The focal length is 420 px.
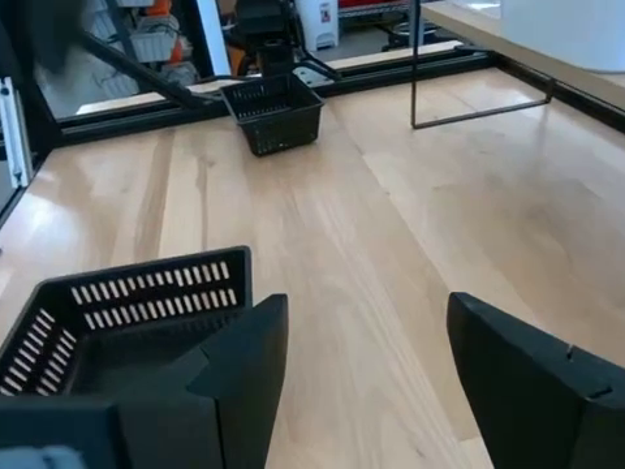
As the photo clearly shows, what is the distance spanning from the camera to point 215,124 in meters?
0.635

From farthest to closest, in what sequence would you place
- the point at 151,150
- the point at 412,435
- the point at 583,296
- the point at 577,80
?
the point at 151,150 → the point at 583,296 → the point at 577,80 → the point at 412,435

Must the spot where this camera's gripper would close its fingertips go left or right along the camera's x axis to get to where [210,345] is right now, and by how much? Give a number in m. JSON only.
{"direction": "left", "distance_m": 0.032}

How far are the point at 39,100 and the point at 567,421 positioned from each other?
0.713 meters

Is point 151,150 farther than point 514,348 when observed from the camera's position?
Yes

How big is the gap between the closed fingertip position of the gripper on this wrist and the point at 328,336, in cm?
20.1

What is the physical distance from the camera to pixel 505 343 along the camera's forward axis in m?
0.076

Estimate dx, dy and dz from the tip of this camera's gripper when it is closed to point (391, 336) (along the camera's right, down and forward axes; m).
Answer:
(0.042, 0.053, 0.187)

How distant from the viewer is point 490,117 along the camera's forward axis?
21.52 inches

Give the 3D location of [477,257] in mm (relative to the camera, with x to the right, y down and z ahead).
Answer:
(137, 19, 347)

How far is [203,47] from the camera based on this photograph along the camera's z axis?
2.385 meters

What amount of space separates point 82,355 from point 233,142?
342 millimetres

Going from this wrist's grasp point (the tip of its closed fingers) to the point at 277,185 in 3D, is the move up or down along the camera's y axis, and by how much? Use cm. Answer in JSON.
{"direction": "up", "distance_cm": 7.4}

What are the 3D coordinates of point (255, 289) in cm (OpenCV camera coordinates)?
(-4.6, 4.5, 34.9)

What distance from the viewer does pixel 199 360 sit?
0.069 meters

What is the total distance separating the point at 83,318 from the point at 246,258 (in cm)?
13.5

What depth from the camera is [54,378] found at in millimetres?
288

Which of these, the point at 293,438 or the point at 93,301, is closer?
the point at 293,438

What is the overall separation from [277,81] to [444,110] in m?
0.250

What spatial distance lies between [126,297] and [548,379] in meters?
0.311

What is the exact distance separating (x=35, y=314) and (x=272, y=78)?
0.471 m

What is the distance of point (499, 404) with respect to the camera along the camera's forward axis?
80 mm

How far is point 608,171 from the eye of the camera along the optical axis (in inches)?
16.58

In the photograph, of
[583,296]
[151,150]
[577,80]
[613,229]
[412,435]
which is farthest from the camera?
[151,150]

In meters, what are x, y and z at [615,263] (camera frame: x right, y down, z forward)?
(0.238, 0.023, 0.322)

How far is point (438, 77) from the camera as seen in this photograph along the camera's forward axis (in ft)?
2.247

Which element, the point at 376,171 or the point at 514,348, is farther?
the point at 376,171
